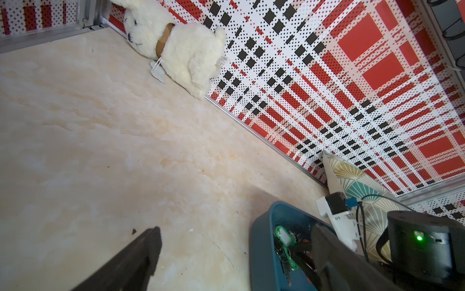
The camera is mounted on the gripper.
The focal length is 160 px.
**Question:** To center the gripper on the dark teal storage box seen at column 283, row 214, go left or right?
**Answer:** Right

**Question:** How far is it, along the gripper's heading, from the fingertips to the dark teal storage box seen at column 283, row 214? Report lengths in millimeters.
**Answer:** 169 mm

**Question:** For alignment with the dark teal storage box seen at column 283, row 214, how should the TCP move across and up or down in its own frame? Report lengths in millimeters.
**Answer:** Right: 97 mm / down: 177 mm

